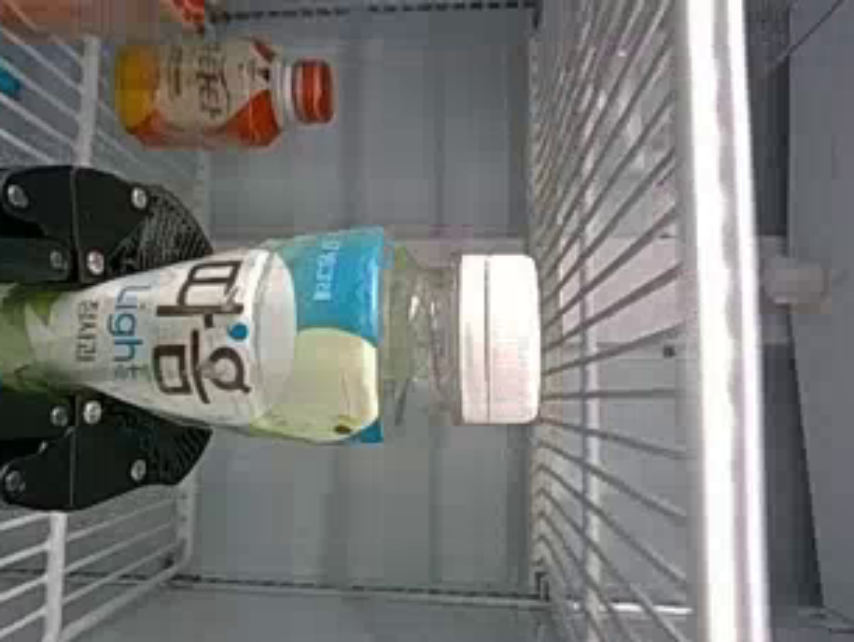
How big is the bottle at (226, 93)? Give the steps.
Physical span ≈ 13.1 cm
Endpoints: (116, 93), (331, 93)
Span in pixels = 331 - 116 = 215 px
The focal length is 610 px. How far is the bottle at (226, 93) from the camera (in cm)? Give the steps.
Depth = focal length * physical span / span in pixels = 610 * 13.1 / 215 = 37.2 cm
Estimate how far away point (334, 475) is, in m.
0.503
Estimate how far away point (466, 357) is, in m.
0.130
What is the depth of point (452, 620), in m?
0.399
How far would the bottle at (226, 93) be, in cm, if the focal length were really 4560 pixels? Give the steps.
Depth = focal length * physical span / span in pixels = 4560 * 13.1 / 215 = 277.8 cm
